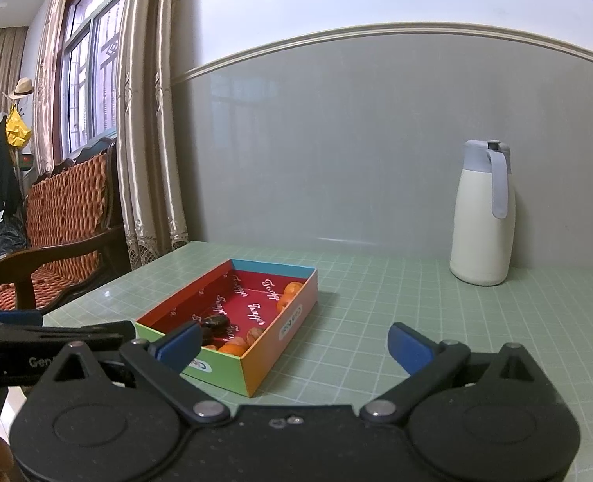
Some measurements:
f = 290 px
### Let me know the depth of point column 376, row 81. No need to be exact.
22 inches

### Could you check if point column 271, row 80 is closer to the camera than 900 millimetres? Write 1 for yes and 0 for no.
1

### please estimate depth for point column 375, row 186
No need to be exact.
25 inches

